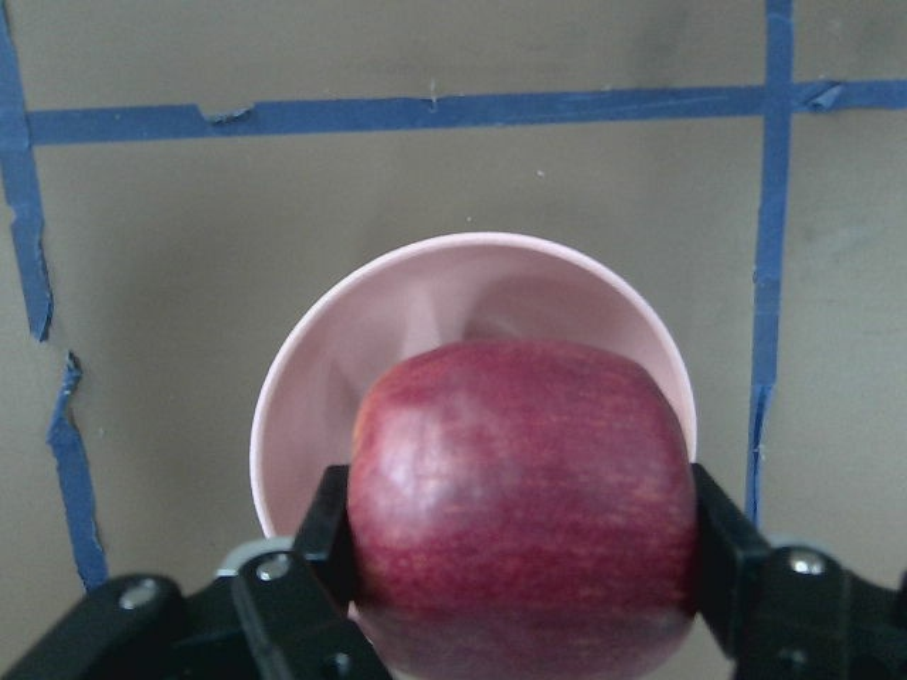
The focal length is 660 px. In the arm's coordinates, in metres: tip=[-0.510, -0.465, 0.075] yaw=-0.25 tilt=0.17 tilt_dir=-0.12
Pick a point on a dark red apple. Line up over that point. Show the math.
Dark red apple: pixel (523, 496)
Going straight down, the gripper lands at: (512, 498)
Gap right in the picture ≈ -0.007 m
Gap up in the picture ≈ 0.021 m
Picture right, in the arm's axes = (cos(yaw), sin(yaw)) = (cos(-0.25), sin(-0.25)) = (0.969, -0.247)
Picture up, in the arm's axes = (-sin(yaw), cos(yaw)) = (0.247, 0.969)
Move = gap right · picture right + gap up · picture up = -0.007 · (0.969, -0.247) + 0.021 · (0.247, 0.969) = (-0.002, 0.022) m
Goal = tip + move = (-0.510, -0.465) + (-0.002, 0.022) = (-0.512, -0.443) m
Length of the move = √((-0.002)² + 0.022²) = 0.022 m
Lined up to begin with (within 0.02 m)? 0.022 ≥ 0.02, so no
